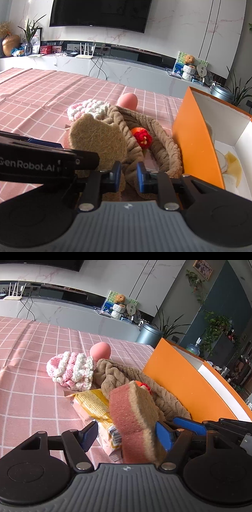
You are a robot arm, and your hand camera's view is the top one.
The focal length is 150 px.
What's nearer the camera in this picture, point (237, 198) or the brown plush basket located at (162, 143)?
Point (237, 198), I think.
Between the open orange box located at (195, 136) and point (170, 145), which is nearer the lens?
The open orange box located at (195, 136) is nearer the lens.
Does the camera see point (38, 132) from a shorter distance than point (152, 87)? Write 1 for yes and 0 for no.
1
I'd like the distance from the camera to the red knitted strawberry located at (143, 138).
Around 0.244 m.
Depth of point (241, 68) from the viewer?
About 1.356 m from the camera.
